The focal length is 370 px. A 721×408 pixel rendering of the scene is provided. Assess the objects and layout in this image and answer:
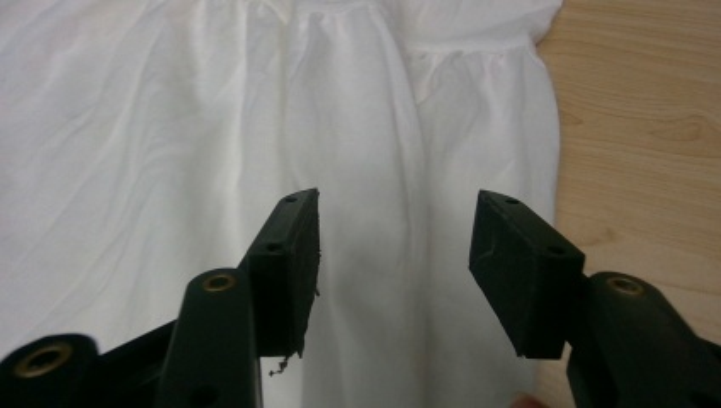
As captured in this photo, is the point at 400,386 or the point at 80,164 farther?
the point at 80,164

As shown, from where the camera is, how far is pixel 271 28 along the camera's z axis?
242mm

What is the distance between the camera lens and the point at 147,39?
0.259m

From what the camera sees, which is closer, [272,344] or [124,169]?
[272,344]

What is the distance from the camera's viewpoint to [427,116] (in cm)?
19.4

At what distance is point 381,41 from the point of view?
22.2cm

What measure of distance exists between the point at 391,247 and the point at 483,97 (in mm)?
101

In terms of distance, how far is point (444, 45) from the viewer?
225 mm

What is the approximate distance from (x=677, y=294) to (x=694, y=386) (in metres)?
0.111

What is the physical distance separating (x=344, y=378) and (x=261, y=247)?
0.259ft

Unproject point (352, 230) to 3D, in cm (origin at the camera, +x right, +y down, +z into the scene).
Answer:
(-0.3, 1.2, 16.0)

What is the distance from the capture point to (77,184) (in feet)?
0.617

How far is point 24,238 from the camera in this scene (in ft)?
0.568

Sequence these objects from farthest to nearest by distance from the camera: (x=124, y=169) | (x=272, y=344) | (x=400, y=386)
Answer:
(x=124, y=169) → (x=400, y=386) → (x=272, y=344)

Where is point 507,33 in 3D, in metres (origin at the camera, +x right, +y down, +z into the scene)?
(0.090, -0.103, 0.223)

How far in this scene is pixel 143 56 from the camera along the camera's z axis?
24.6cm

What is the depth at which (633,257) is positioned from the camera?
14.1 cm

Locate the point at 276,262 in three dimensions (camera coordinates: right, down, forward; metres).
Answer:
(-0.016, 0.012, 0.072)

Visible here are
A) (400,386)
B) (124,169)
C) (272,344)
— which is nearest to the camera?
(272,344)

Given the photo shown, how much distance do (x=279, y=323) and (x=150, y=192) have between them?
13.8 cm

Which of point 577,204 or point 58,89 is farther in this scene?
point 58,89

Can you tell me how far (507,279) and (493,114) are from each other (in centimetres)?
13.1

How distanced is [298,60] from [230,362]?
0.200 metres
